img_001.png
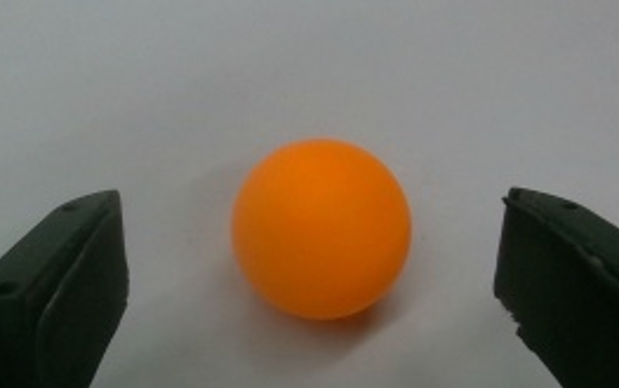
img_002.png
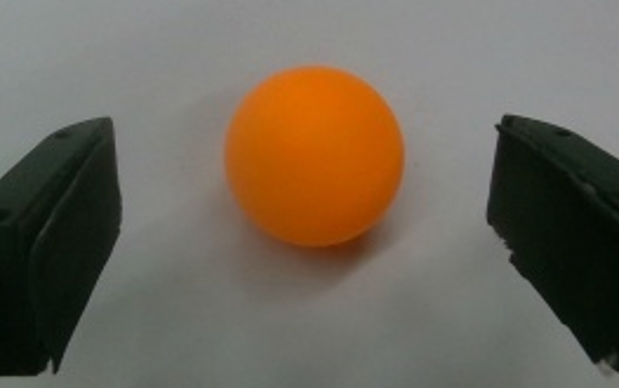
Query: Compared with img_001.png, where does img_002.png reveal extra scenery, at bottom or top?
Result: bottom
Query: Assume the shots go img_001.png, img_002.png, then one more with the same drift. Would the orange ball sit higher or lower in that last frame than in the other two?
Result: higher
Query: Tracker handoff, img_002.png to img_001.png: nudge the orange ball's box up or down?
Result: down
